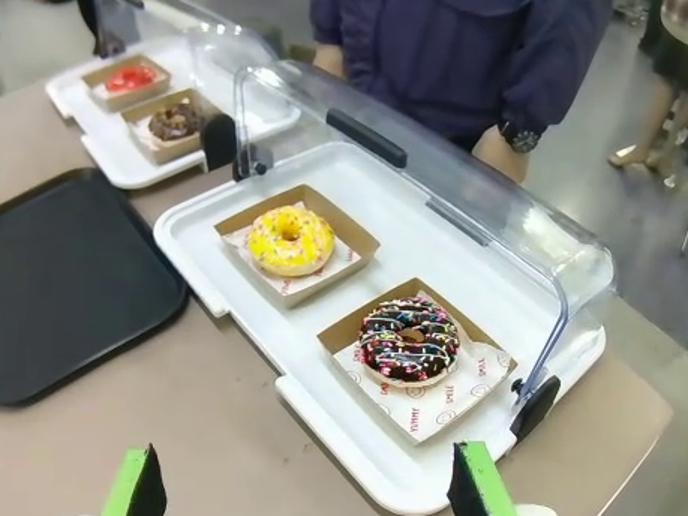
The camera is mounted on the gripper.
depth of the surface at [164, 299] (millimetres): 560
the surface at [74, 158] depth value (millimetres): 756
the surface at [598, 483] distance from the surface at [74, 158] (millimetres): 810
